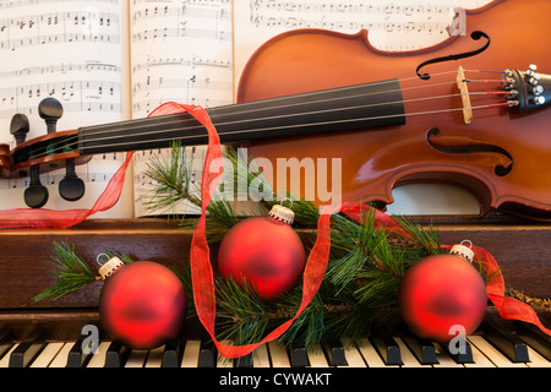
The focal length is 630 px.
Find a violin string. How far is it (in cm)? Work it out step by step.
Position in the image: (360, 96)
Endpoints: (33, 158), (500, 81)
Size in pixels = √((500 − 33)² + (158 − 81)²) = 473 px
True size ≈ 41.6 cm
Distance = focal length × true size / size in pixels = 630 × 41.6 / 473 = 55.4 cm
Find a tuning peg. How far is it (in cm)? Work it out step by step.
Position in the image: (36, 190)
Endpoints: (36, 165), (36, 207)
Size in pixels = 207 − 165 = 42 px
True size ≈ 3.7 cm
Distance = focal length × true size / size in pixels = 630 × 3.7 / 42 = 55.5 cm
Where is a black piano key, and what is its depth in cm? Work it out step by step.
Position in the image: (506, 342)
Endpoints: (484, 324), (529, 360)
Size in pixels = √((529 − 484)² + (360 − 324)²) = 58 px
True size ≈ 4.2 cm
Distance = focal length × true size / size in pixels = 630 × 4.2 / 58 = 45.6 cm
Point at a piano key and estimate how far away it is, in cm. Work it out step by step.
Position in the image: (492, 353)
Endpoints: (468, 337), (523, 366)
Size in pixels = √((523 − 468)² + (366 − 337)²) = 62 px
True size ≈ 4.5 cm
Distance = focal length × true size / size in pixels = 630 × 4.5 / 62 = 45.7 cm
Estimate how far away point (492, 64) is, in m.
0.550
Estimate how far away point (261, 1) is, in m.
0.620
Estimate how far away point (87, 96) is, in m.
0.610
